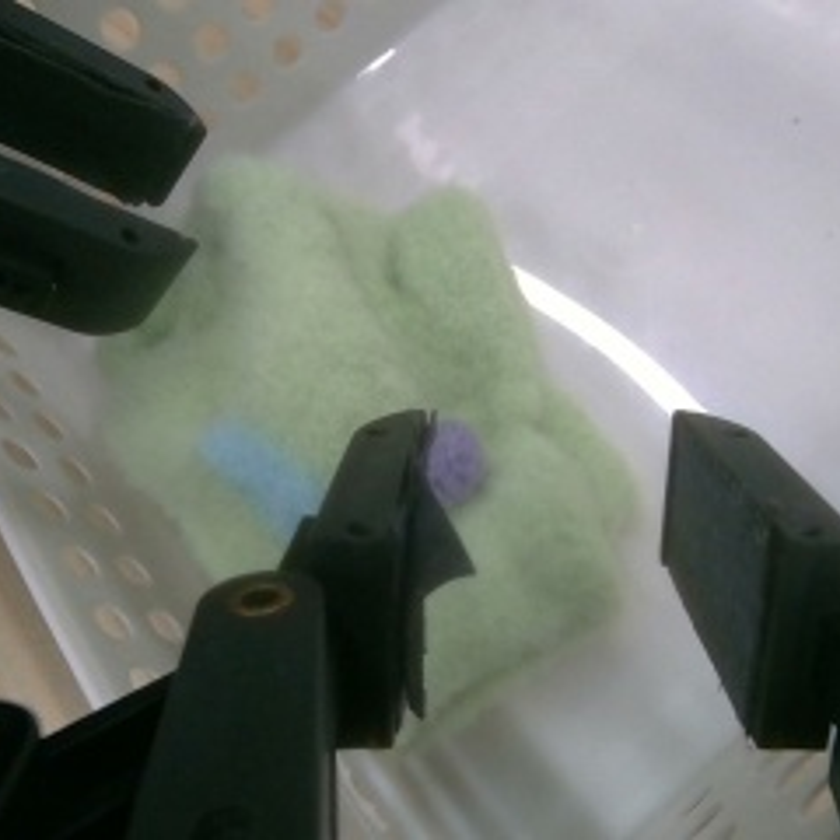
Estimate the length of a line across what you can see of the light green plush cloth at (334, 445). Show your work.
True size ≈ 7.3 cm
Opposite edges: (194, 544), (526, 311)
Apparent size = √((526 − 194)² + (544 − 311)²) = 406 px
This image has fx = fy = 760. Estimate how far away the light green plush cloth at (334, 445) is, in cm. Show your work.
Distance = focal length × true size / apparent size = 760 × 7.3 / 406 = 13.7 cm
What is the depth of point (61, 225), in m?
0.113
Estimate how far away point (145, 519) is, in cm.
18.8
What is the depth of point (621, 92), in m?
0.198
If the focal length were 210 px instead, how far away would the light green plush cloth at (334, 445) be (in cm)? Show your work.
Distance = focal length × true size / apparent size = 210 × 7.3 / 406 = 3.8 cm
